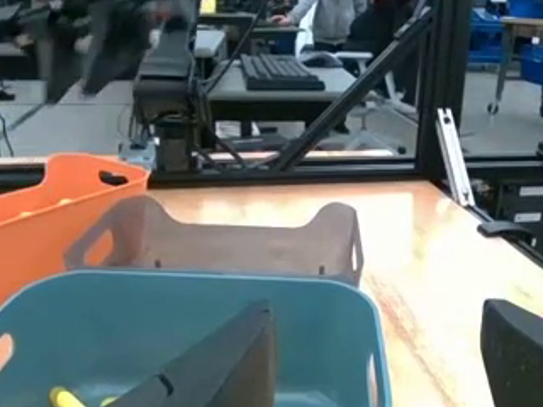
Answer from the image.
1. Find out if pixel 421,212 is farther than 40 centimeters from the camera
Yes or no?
Yes.
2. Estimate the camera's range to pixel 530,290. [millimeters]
476 millimeters.
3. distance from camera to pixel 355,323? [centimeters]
32.2 centimeters.
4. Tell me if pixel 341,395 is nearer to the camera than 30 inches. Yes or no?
Yes.
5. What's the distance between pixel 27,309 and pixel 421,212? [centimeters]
47.4 centimeters.
